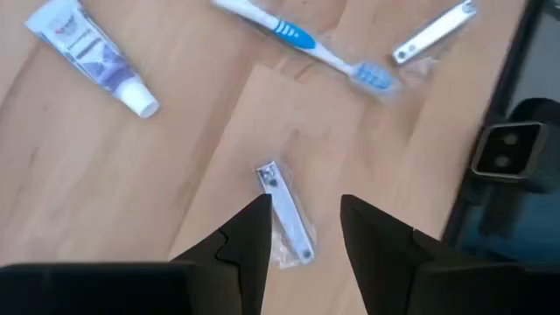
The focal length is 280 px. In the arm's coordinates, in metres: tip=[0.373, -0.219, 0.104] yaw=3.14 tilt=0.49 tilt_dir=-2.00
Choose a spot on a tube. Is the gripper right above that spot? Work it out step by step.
Tube: at (61, 23)
Where the gripper would land: (266, 198)
Offset right in the picture ≈ -0.138 m
Offset up in the picture ≈ 0.118 m
Picture right, in the arm's axes = (cos(yaw), sin(yaw)) = (cos(3.14), sin(3.14)) = (-1.000, 0.002)
Picture up, in the arm's axes = (-sin(yaw), cos(yaw)) = (-0.002, -1.000)
Move = offset right × picture right + offset up × picture up = -0.138 × (-1.000, 0.002) + 0.118 × (-0.002, -1.000) = (0.138, -0.118) m
Goal = tip + move = (0.373, -0.219) + (0.138, -0.118) = (0.511, -0.337) m
Length of the move = √(0.138² + (-0.118)²) = 0.182 m
Lined up (within 0.02 m)? 0.182 ≥ 0.02, so no
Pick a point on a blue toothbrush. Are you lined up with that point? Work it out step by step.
Blue toothbrush: at (370, 77)
Where the gripper would land: (266, 198)
Offset right in the picture ≈ 0.075 m
Offset up in the picture ≈ 0.090 m
Picture right, in the arm's axes = (cos(yaw), sin(yaw)) = (cos(3.14), sin(3.14)) = (-1.000, 0.002)
Picture up, in the arm's axes = (-sin(yaw), cos(yaw)) = (-0.002, -1.000)
Move = offset right × picture right + offset up × picture up = 0.075 × (-1.000, 0.002) + 0.090 × (-0.002, -1.000) = (-0.075, -0.090) m
Goal = tip + move = (0.373, -0.219) + (-0.075, -0.090) = (0.298, -0.309) m
Length of the move = √((-0.075)² + (-0.090)²) = 0.117 m
Lined up (within 0.02 m)? 0.117 ≥ 0.02, so no
